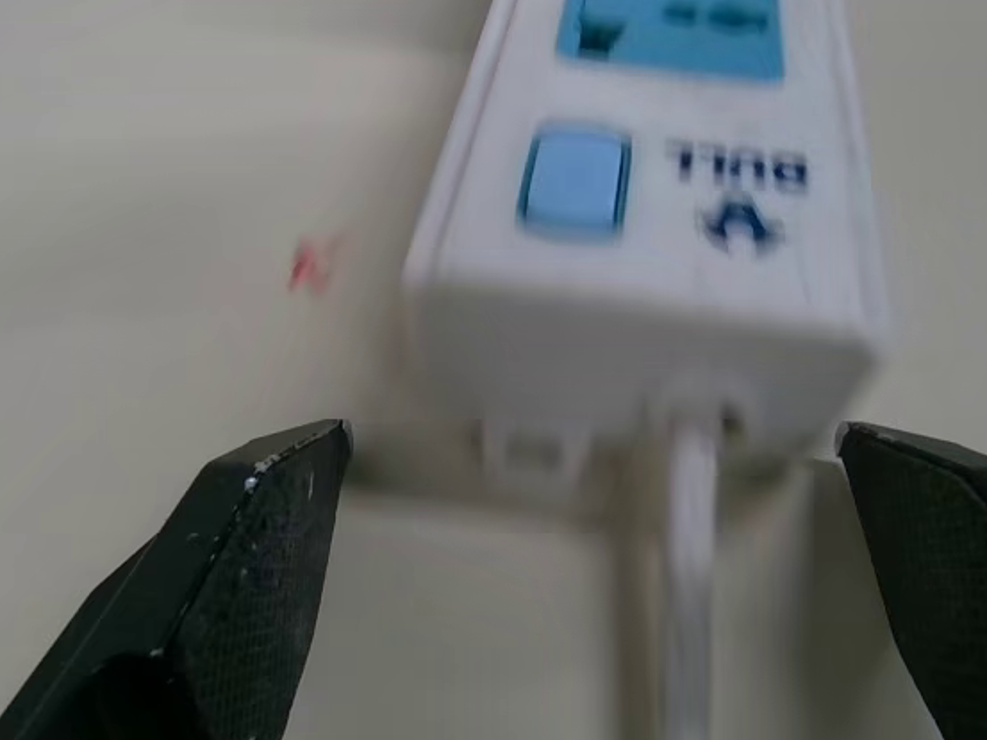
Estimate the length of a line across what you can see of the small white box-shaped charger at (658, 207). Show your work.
Physical size ≈ 5.5 cm
Edges: (425, 207), (871, 207)
Size in pixels = 871 − 425 = 446 px
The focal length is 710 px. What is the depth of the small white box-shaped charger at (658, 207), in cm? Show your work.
Depth = focal length × physical size / size in pixels = 710 × 5.5 / 446 = 8.8 cm
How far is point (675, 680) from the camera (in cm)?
7.8
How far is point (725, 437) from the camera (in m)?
0.089
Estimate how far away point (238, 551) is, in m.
0.066
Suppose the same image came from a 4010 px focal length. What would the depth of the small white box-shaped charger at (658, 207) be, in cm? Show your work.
Depth = focal length × physical size / size in pixels = 4010 × 5.5 / 446 = 49.5 cm
